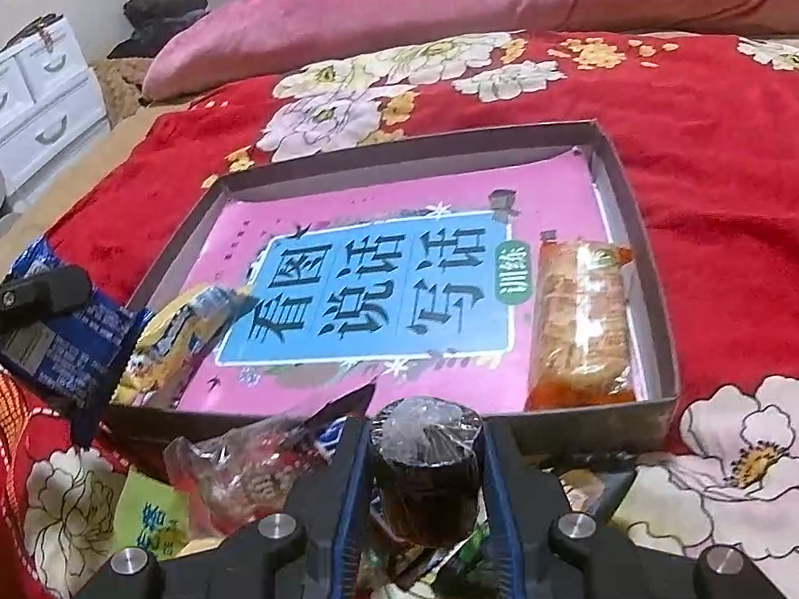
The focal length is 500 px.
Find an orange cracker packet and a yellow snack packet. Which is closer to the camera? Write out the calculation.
Orange cracker packet: pixel (580, 325), depth ≈ 20.1 cm
Yellow snack packet: pixel (177, 341), depth ≈ 25.5 cm
Compare the depths: 20.1 < 25.5
Answer: orange cracker packet
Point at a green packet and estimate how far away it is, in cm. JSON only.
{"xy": [149, 518], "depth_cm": 16.4}
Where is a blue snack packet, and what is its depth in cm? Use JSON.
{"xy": [64, 341], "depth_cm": 16.8}
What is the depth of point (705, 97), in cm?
34.7
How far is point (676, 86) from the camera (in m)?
0.363
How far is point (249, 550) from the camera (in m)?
0.071
